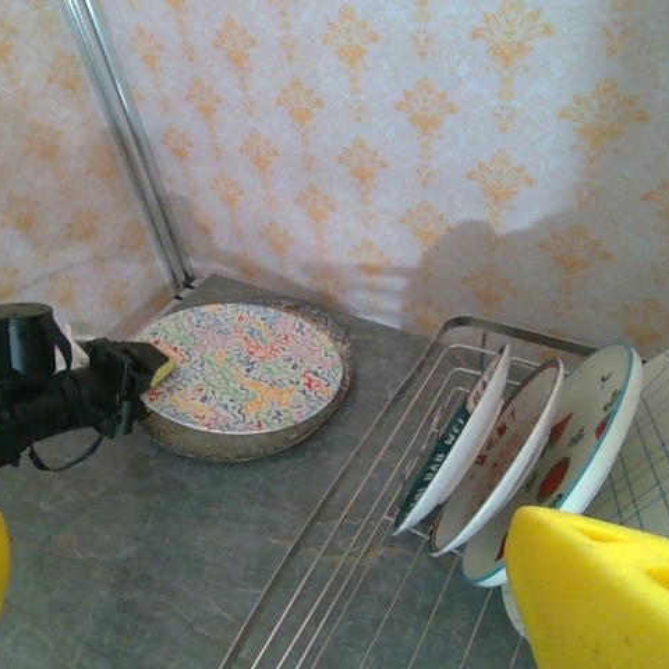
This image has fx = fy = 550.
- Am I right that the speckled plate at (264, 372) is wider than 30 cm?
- Nope
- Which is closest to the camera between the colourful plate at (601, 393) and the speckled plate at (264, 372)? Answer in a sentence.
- I'd say the colourful plate.
